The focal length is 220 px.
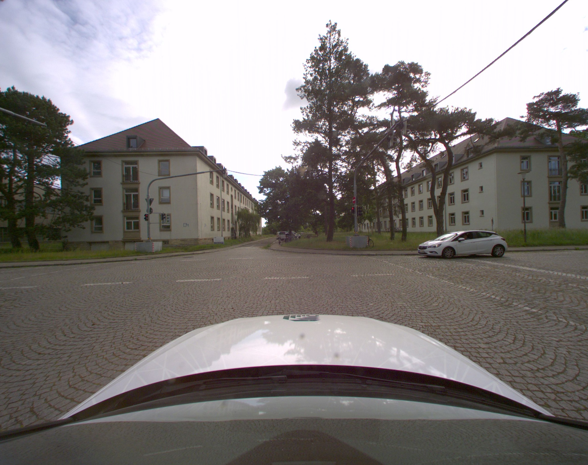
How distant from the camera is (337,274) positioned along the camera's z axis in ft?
25.7

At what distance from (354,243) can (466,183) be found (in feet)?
97.7

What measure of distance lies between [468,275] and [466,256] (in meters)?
6.22

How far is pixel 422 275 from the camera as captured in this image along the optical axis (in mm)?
7332

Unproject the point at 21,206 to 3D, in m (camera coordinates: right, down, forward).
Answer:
(-26.87, -2.42, 21.38)

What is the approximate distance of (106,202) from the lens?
27707 millimetres

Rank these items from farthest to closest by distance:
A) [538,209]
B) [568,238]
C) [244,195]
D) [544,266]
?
[244,195] → [538,209] → [568,238] → [544,266]

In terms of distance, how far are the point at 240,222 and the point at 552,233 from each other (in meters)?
48.9

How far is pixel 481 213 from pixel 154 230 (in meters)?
45.5

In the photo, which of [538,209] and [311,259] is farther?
[538,209]

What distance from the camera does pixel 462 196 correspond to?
35.8 metres

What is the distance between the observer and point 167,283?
703 centimetres

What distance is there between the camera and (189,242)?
92.1ft

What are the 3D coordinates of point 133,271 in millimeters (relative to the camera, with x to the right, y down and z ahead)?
(-7224, 1743, 9686)

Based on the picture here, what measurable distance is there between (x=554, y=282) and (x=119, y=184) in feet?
123

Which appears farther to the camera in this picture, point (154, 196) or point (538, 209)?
point (538, 209)

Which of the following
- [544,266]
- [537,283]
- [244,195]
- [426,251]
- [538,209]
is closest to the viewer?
[537,283]

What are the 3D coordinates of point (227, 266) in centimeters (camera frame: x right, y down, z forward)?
(-328, 162, 1025)

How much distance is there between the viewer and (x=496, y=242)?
1149 cm

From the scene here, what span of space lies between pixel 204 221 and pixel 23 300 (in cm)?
2562

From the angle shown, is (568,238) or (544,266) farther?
(568,238)

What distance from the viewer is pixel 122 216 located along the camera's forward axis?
27.8 metres

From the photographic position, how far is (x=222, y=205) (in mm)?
39539
